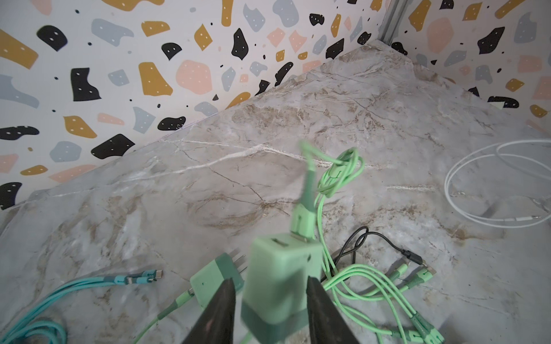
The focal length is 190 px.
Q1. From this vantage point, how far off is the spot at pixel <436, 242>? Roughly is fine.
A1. 24 cm

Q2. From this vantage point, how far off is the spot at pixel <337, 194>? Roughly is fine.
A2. 28 cm

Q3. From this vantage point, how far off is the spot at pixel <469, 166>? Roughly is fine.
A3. 30 cm

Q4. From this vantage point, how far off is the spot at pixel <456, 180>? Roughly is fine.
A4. 29 cm

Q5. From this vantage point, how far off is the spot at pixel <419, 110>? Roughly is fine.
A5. 36 cm

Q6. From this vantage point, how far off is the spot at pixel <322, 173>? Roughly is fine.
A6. 30 cm

